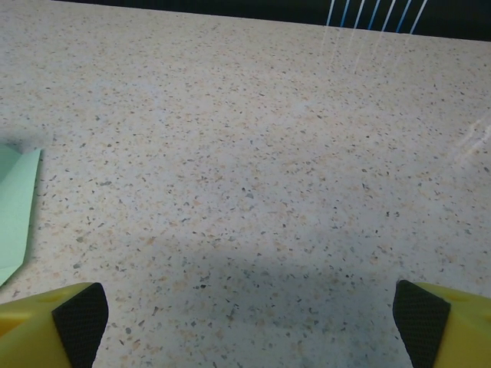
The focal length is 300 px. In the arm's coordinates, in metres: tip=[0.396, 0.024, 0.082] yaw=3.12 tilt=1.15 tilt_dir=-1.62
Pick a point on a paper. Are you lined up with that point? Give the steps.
Paper: pixel (15, 208)
Spot straight below the gripper: (243, 350)
Gap right in the image ≈ -0.149 m
Gap up in the image ≈ 0.082 m
Image right, in the arm's axes = (cos(yaw), sin(yaw)) = (cos(3.12), sin(3.12)) = (-1.000, 0.022)
Image up, in the arm's axes = (-sin(yaw), cos(yaw)) = (-0.022, -1.000)
Move = gap right × image right + gap up × image up = -0.149 × (-1.000, 0.022) + 0.082 × (-0.022, -1.000) = (0.147, -0.085) m
Target = tip + move = (0.396, 0.024) + (0.147, -0.085) = (0.543, -0.061) m
Distance to move = √(0.147² + (-0.085)²) = 0.170 m
Lined up (within 0.02 m)? 0.170 ≥ 0.02, so no
